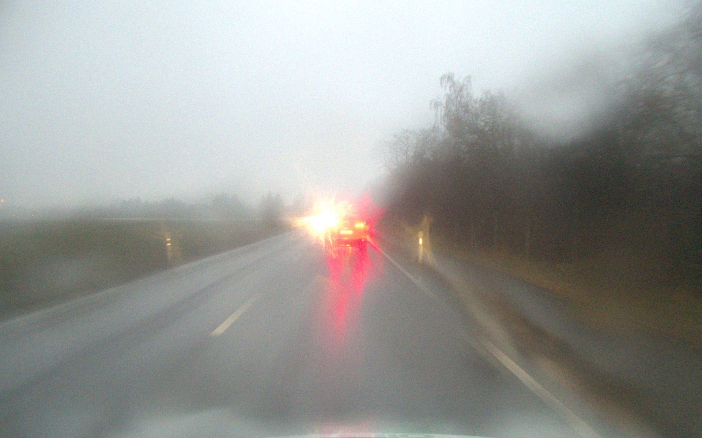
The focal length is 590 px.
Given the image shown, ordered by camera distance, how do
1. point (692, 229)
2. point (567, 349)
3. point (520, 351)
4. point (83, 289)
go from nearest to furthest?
point (520, 351) → point (567, 349) → point (692, 229) → point (83, 289)

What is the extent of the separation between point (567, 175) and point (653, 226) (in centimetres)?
424

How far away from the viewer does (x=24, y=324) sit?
30.0 feet

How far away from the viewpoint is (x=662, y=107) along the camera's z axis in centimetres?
1557

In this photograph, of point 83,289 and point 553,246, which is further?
point 553,246

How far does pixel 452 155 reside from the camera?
31.4 meters

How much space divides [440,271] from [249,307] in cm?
940

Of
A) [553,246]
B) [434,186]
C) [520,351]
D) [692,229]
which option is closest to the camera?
[520,351]

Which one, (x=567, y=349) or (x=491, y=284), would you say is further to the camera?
(x=491, y=284)

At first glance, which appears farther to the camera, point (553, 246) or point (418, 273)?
point (553, 246)

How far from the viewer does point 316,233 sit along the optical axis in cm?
2374

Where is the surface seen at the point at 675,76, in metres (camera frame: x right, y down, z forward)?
(7.35, -3.06, 13.63)

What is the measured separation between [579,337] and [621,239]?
9076 millimetres

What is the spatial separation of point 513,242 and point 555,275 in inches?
447

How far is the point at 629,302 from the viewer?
39.8ft

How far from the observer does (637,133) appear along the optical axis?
13440mm

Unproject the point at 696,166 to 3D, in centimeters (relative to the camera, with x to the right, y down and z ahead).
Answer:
(756, -104, 1312)

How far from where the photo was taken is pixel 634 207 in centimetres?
1565

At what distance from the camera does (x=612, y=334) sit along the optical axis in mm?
9059

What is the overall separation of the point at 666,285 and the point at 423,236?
809 cm

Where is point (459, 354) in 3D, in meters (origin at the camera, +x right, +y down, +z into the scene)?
(1.16, 1.50, 6.69)

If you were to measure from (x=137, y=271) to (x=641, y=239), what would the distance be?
47.9 feet

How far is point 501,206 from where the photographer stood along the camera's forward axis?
101ft
